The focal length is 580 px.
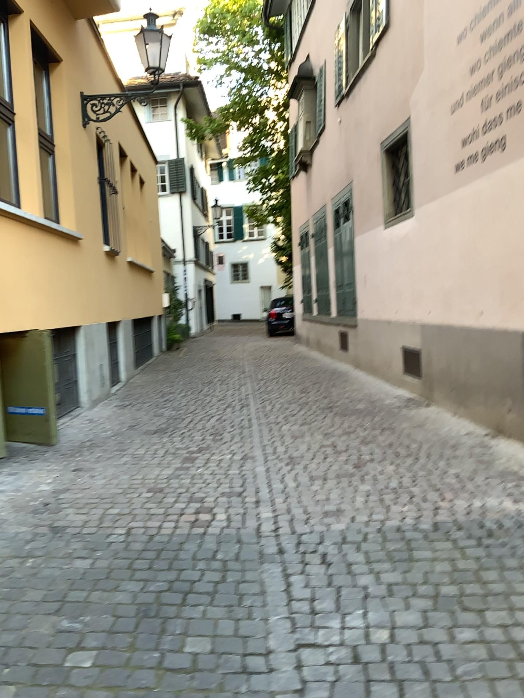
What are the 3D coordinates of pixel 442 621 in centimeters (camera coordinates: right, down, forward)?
(72, 111, 232)

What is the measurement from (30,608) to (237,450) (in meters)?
2.58

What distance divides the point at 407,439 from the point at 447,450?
42cm

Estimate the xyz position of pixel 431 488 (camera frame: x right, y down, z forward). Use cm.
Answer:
(110, 95, 379)

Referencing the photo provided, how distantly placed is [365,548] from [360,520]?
0.36 m

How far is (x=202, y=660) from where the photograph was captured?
7.04 ft

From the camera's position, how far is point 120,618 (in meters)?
2.38

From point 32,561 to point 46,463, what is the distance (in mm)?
1744

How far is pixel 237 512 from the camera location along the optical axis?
3584mm

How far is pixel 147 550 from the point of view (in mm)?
3035

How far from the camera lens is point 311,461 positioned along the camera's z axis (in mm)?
4523

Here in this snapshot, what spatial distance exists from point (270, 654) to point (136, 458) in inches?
109

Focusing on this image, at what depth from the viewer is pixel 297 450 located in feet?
15.8

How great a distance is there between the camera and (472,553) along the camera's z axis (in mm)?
2865

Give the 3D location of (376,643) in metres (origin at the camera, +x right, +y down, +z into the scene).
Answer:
(0.44, 1.14, 2.20)

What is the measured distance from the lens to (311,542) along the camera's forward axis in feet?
10.3

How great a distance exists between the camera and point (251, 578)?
2.76 m
